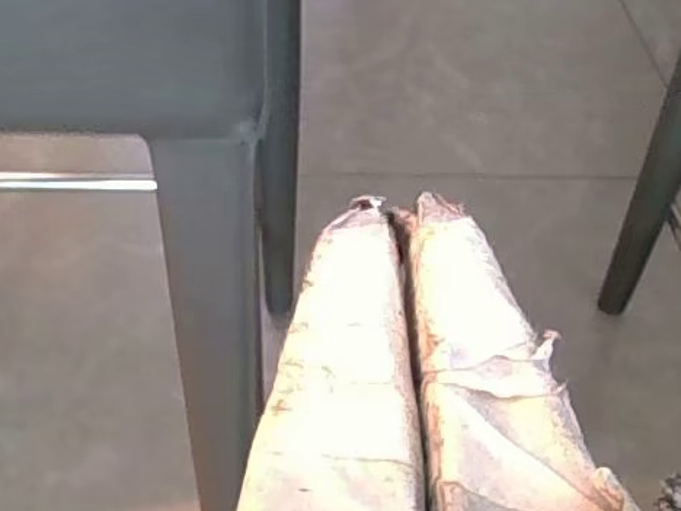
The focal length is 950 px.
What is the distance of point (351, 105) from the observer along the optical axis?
1.295 metres

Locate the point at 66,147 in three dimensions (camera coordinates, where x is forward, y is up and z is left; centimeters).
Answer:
(119.0, 13.5, 34.7)

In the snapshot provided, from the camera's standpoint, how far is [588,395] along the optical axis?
3.116ft

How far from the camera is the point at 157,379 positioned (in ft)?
3.051

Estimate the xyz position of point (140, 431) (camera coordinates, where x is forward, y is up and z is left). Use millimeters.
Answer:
(881, -167, 189)

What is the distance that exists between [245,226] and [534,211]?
2.677 ft

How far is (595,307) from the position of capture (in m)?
1.039

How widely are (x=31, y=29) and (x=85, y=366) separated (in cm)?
66.4

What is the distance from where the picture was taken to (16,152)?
117.9 cm

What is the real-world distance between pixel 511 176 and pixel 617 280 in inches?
9.74

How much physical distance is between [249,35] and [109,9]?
0.047 meters

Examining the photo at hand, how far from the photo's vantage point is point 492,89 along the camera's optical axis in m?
1.343

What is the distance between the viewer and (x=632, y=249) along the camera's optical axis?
96.6cm

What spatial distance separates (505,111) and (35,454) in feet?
2.554

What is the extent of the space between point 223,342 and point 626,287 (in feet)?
2.210

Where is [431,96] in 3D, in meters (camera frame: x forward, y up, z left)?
(1.323, 0.218, -0.125)

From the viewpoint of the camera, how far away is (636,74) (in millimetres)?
1394

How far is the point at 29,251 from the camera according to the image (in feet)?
3.440
